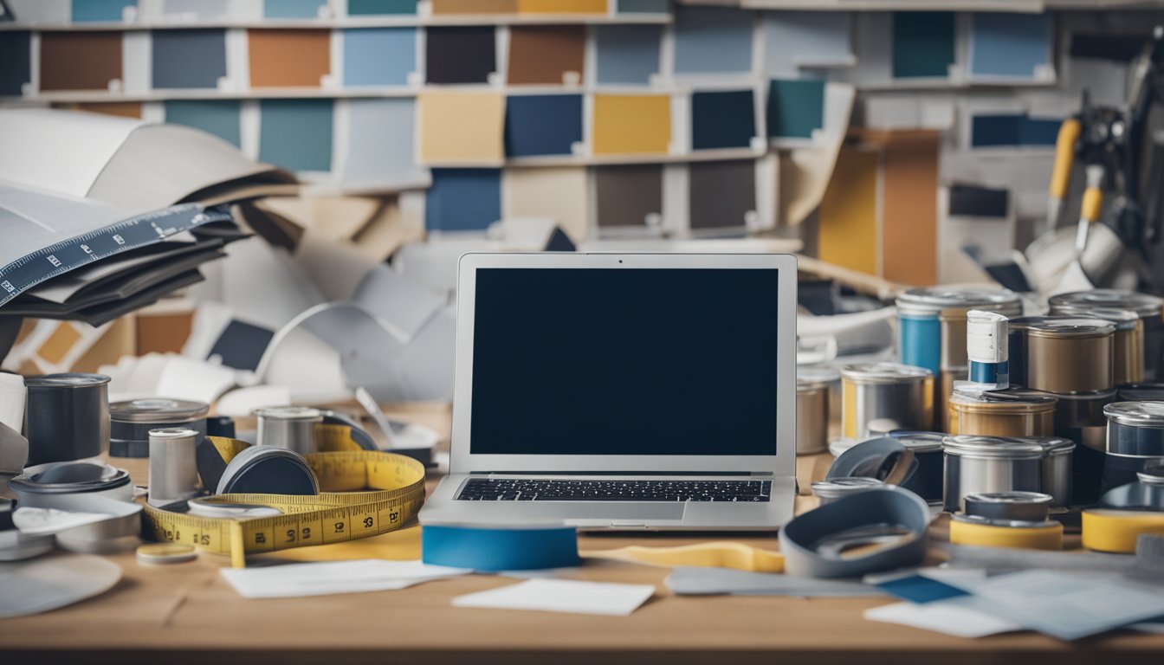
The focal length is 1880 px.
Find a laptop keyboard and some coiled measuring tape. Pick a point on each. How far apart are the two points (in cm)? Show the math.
Laptop keyboard: pixel (615, 489), depth ≈ 170.8 cm
Coiled measuring tape: pixel (311, 516), depth ≈ 162.7 cm
Difference in the image plane ≈ 26.5 cm
Depth difference = 170.8 − 162.7 = 8.1 cm
Distance = √(difference in the image plane² + depth difference²) = √(26.5² + 8.1²) = 27.7 cm
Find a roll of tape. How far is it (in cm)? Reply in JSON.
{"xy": [500, 547], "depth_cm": 155.0}
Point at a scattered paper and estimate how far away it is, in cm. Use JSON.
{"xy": [334, 577], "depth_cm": 152.9}
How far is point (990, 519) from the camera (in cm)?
160.2
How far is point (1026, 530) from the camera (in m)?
1.574
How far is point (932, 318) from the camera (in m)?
1.908
